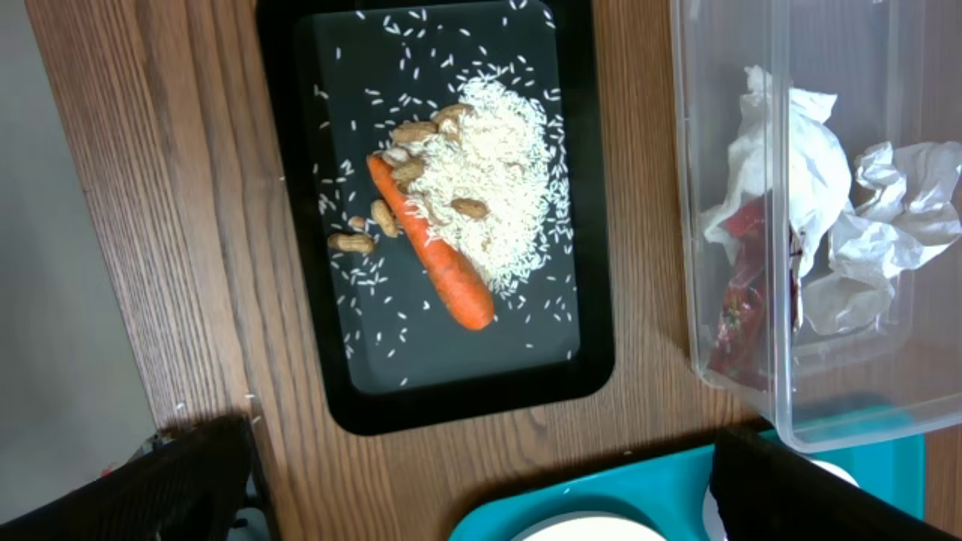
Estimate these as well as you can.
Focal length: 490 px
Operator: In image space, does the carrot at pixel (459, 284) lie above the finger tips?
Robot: yes
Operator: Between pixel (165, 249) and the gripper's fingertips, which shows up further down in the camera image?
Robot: the gripper's fingertips
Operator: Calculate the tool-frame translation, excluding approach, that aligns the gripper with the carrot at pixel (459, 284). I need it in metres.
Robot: left 0.015, down 0.072
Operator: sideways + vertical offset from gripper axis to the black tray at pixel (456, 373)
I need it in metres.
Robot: left 0.019, down 0.146
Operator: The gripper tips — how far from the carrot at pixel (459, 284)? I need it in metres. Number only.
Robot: 0.218
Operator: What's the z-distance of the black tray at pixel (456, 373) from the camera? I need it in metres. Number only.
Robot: 0.348
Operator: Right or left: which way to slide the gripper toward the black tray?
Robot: left
